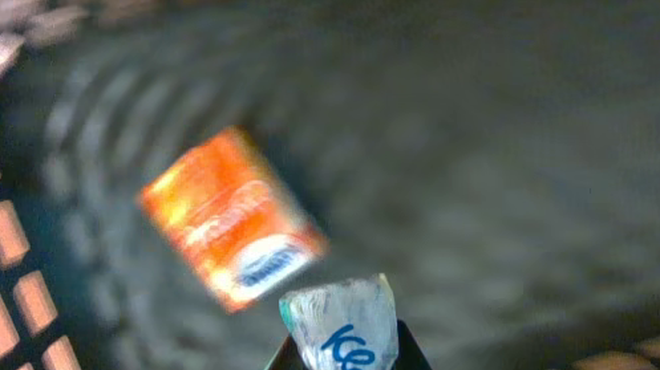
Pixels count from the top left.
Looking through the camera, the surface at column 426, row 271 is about 0.230 m away.
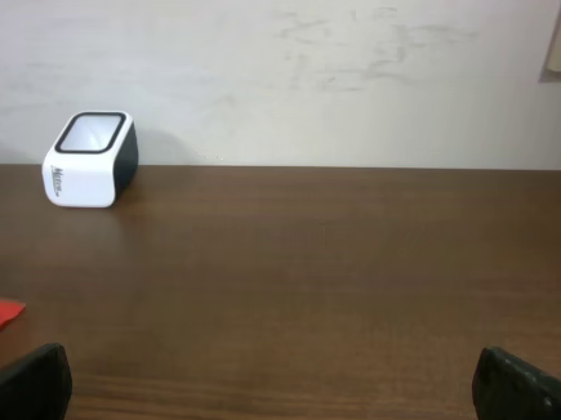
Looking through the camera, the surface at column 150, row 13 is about 0.540 m away.
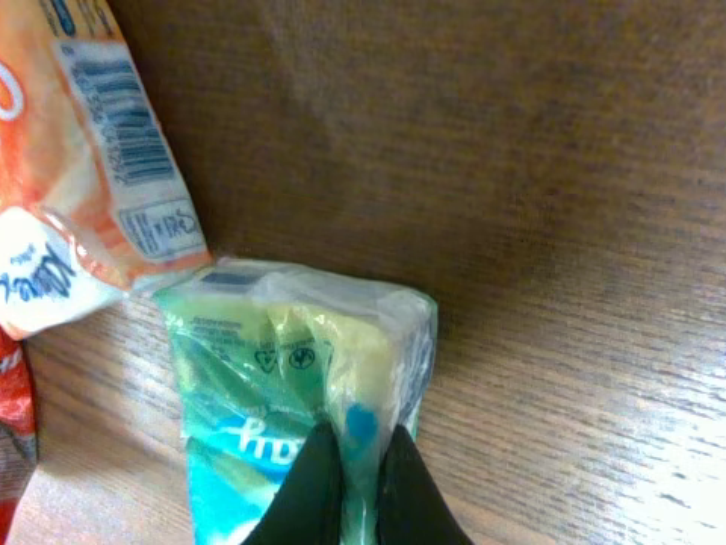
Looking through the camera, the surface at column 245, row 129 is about 0.102 m away.
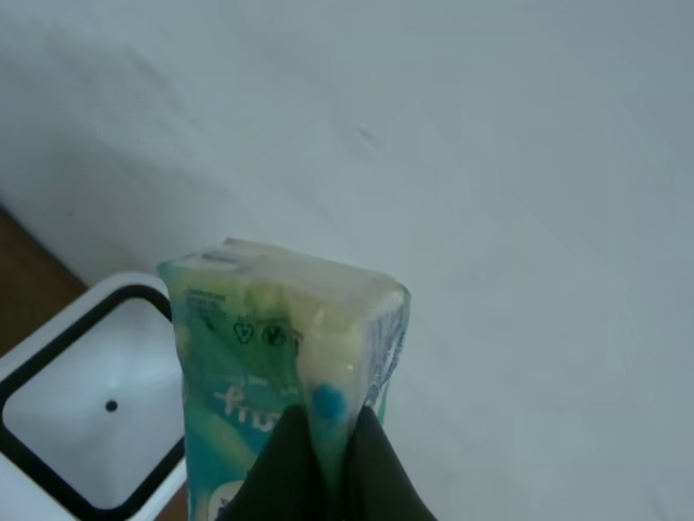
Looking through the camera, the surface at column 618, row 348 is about 0.218 m away.
